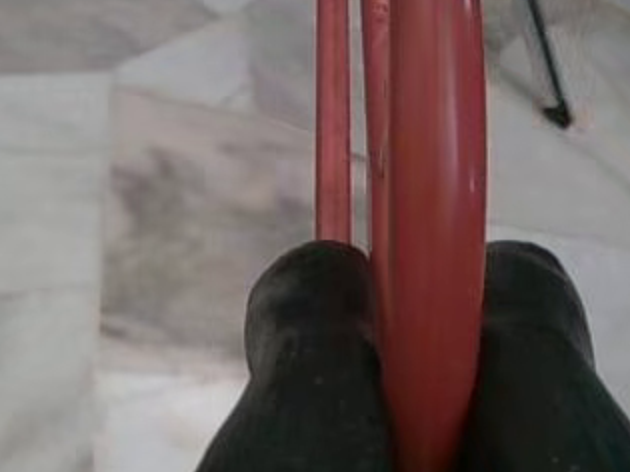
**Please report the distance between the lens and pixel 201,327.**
~0.762 metres.

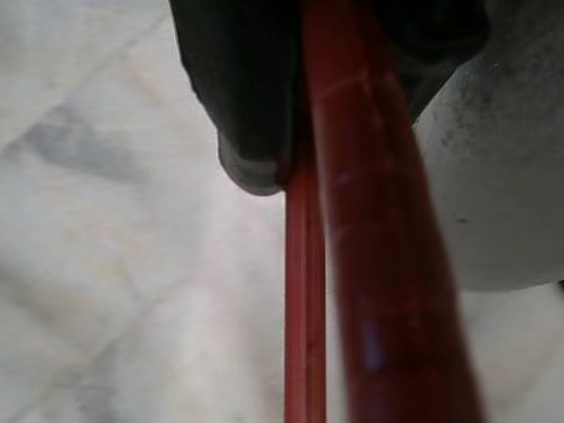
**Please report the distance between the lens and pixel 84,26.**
~0.635 metres.

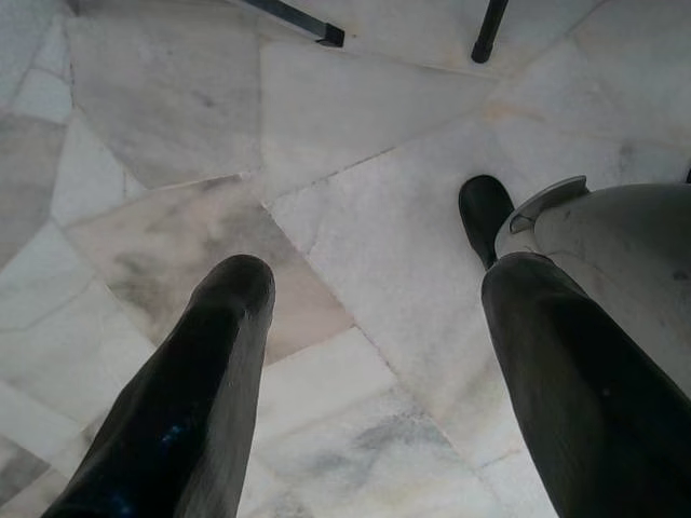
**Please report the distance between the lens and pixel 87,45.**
~0.604 metres.

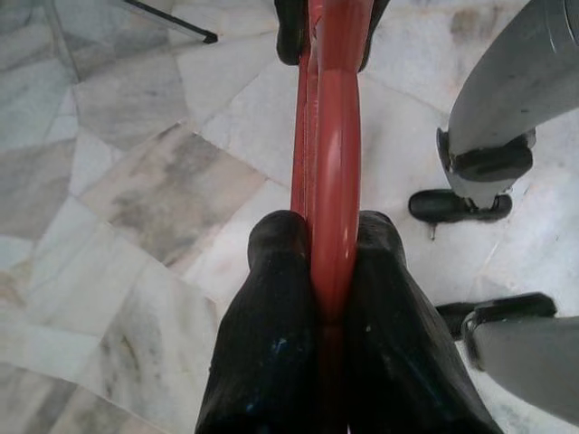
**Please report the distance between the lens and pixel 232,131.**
~0.807 metres.

